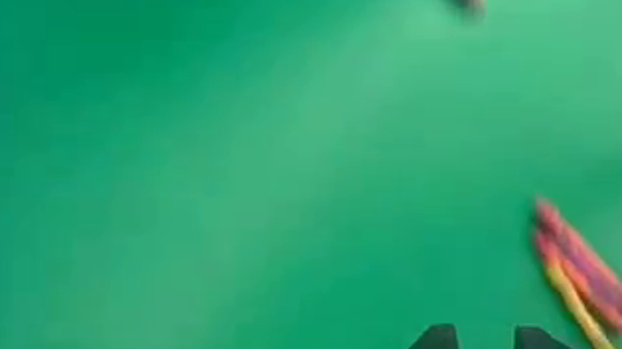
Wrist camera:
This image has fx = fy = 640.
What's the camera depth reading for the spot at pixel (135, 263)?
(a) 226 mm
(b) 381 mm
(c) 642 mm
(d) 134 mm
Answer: a
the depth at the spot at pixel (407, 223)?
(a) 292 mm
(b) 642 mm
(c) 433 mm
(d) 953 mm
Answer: a
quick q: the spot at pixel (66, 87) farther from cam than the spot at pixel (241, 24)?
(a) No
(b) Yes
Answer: a
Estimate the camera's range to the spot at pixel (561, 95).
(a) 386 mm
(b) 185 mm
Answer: a
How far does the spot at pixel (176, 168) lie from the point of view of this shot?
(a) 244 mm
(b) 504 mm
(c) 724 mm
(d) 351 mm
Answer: a
